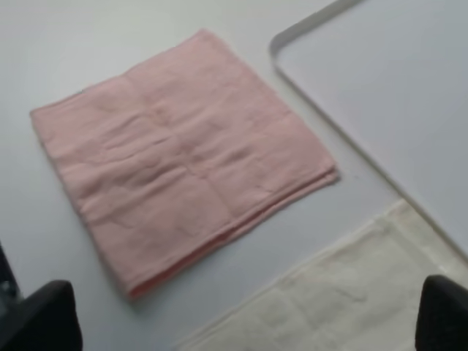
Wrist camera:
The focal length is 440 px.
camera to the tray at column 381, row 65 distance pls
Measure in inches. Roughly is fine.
19
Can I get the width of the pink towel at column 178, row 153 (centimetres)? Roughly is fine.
24
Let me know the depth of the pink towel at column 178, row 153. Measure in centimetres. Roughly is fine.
46
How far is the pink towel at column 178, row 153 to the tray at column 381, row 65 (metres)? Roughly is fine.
0.24
